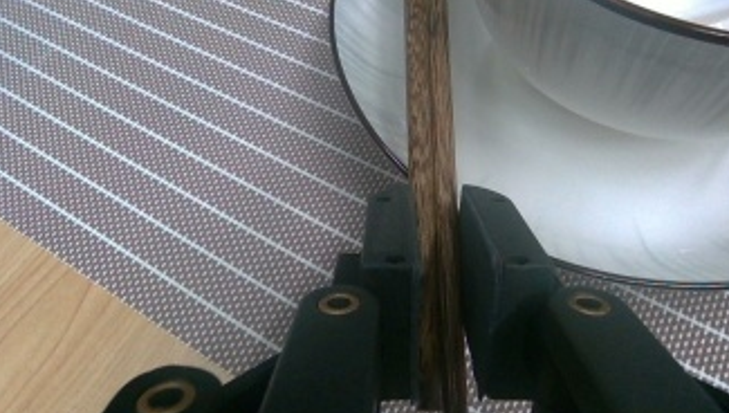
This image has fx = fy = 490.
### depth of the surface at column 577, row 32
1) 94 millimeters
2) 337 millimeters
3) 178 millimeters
1

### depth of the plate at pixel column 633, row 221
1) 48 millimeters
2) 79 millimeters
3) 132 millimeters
3

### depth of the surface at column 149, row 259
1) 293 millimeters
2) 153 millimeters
2

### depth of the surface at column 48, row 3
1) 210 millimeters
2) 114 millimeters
1

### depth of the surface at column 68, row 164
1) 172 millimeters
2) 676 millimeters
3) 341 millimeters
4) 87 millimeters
1

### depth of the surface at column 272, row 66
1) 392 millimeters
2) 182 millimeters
2

